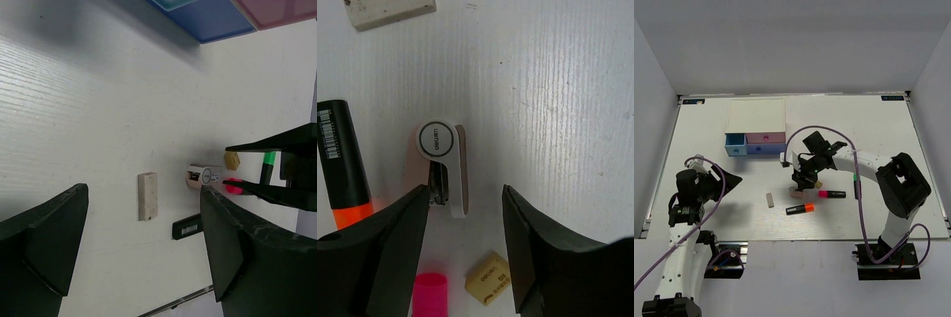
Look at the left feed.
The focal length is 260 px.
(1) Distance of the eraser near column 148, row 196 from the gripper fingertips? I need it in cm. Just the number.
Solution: 14.8
